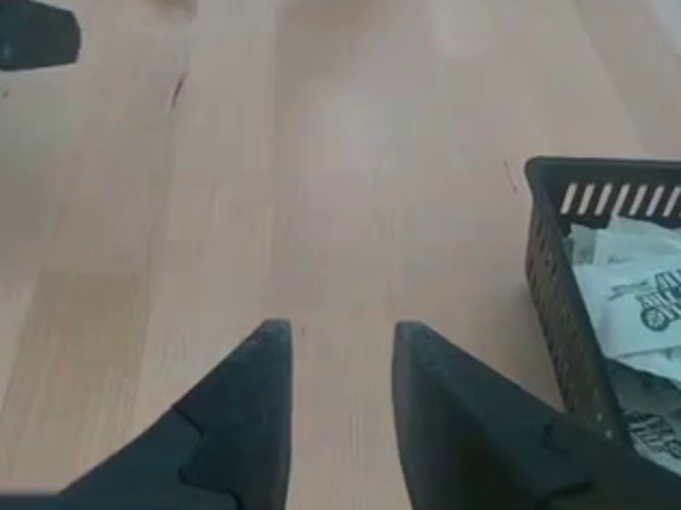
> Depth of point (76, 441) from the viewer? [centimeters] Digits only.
23.2
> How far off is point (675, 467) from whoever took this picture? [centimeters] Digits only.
22.1
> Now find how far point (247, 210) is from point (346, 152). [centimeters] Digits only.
6.2
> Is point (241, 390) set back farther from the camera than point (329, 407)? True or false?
False.
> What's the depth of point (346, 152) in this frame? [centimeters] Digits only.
34.2
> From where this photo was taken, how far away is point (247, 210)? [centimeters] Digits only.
31.1
